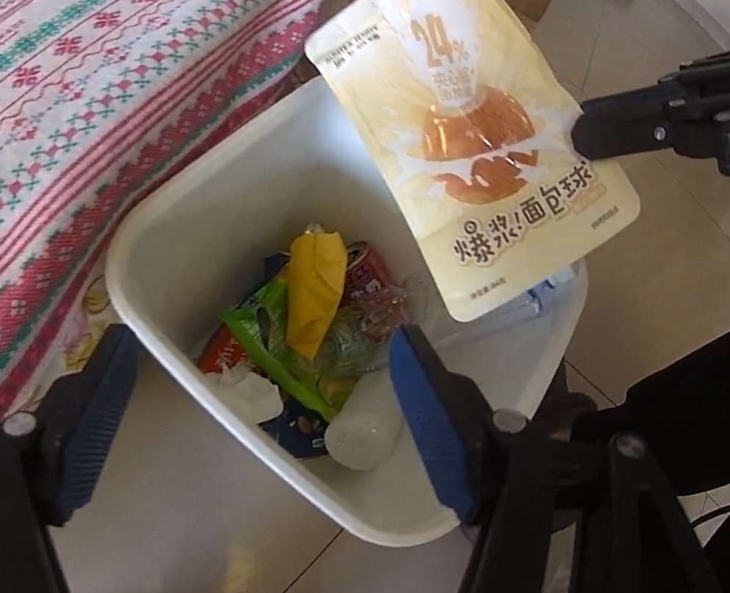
Work out how far the spot at column 448, row 446 is from the camera's viewpoint. Measure in centimetres. Leave out the unit. 8.5
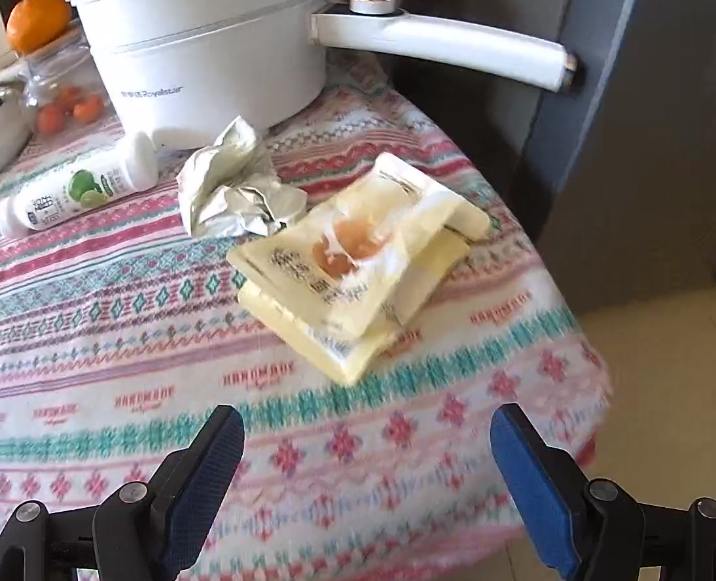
Work out how far the spot at column 646, row 342 is from the camera's viewpoint. Measure in centimetres. Leave out the unit. 55.8
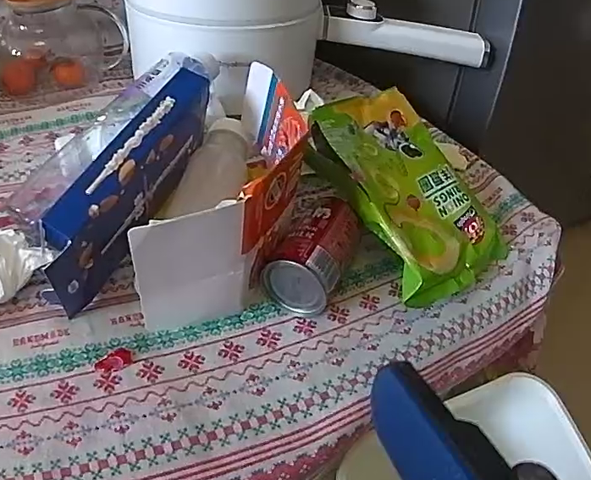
Work out how far the spot at column 264, row 251 is from the camera's viewpoint. Measure in centimetres. Leave out the unit. 35.0
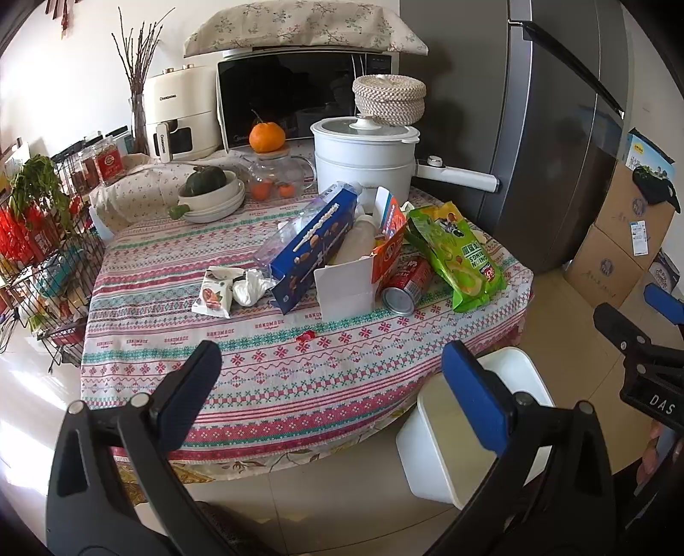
Work out how far the spot at column 418, row 351 is from the camera's viewpoint. Measure in centimetres. Leave out the unit. 31.4
